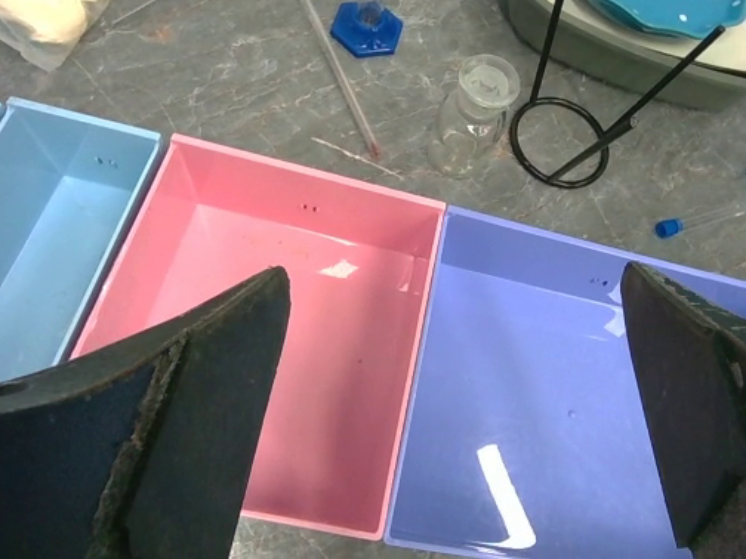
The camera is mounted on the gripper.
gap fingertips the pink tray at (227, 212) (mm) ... 260
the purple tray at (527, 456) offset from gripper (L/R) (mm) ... 42 right
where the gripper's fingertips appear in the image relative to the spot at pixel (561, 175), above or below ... below
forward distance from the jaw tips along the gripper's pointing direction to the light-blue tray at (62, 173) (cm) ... 15.5
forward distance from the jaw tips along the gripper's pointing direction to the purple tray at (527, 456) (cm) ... 2.5
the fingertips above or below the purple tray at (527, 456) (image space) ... above
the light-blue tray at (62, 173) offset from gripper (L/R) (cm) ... 23.7 left
